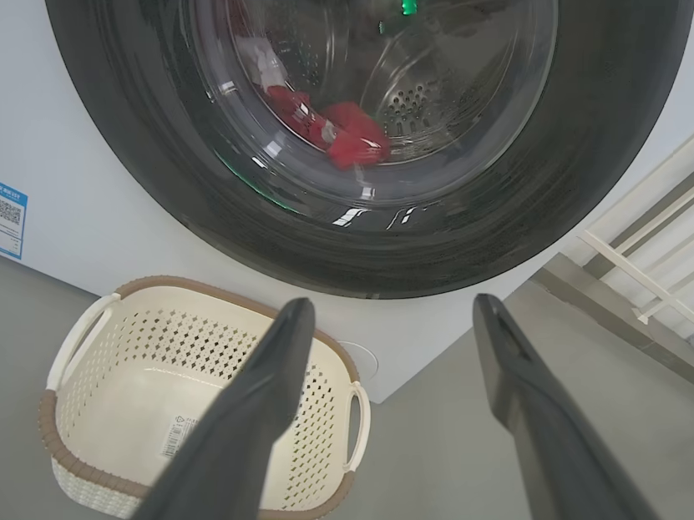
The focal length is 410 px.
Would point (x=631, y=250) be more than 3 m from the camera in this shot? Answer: No.
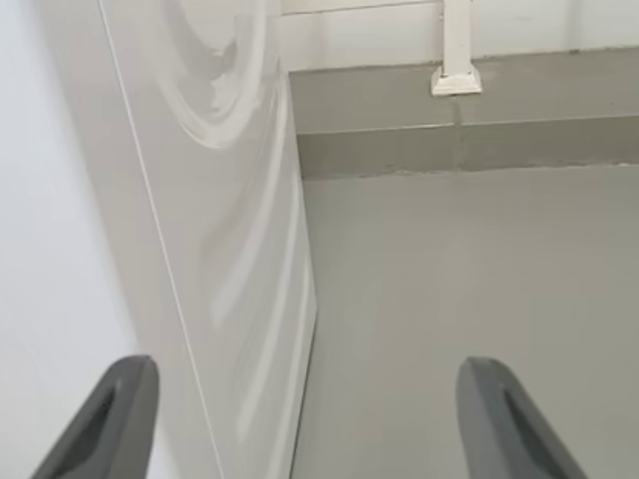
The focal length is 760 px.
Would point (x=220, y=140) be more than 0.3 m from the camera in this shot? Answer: Yes.
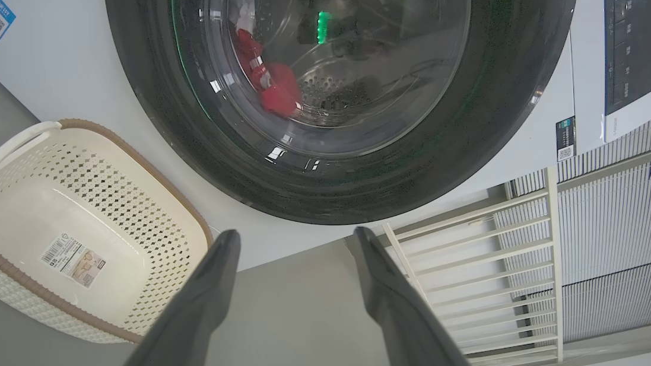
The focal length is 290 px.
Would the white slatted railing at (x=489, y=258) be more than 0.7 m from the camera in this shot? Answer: Yes.
